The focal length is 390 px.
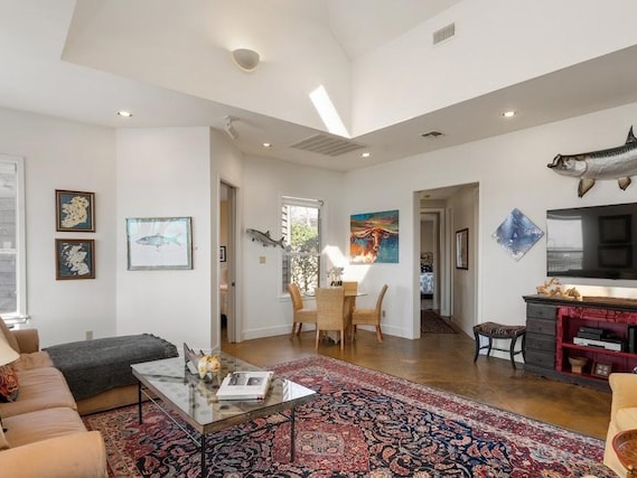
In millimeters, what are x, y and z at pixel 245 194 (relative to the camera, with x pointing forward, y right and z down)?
(6037, -1109, -685)

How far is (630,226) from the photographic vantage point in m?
3.69

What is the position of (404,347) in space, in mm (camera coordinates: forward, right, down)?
(5410, 1198, 1505)

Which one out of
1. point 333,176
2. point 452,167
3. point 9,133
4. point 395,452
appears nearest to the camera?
point 395,452

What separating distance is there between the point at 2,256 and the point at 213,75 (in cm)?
287

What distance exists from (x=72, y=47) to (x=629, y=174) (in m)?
5.07

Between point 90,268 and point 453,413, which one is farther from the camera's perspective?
point 90,268

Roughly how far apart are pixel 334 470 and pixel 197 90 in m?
3.41

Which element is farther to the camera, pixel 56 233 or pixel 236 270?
pixel 236 270

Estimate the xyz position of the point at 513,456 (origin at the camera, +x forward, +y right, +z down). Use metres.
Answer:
(2.46, 1.24, 1.38)

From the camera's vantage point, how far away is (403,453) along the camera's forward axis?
8.21 ft

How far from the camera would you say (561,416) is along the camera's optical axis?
10.0 ft

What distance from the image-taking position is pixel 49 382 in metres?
2.72

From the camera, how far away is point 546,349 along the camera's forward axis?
13.2 feet

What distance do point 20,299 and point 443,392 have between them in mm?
4387

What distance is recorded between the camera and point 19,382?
8.94 feet

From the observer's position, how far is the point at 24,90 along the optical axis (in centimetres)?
369

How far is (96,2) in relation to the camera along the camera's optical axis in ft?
10.5

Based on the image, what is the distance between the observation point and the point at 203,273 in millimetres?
4763

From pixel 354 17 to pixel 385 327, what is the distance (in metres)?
4.48

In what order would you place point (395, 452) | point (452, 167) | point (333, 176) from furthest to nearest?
point (333, 176), point (452, 167), point (395, 452)

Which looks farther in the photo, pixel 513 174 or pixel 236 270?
pixel 236 270

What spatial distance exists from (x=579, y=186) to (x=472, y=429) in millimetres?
2882
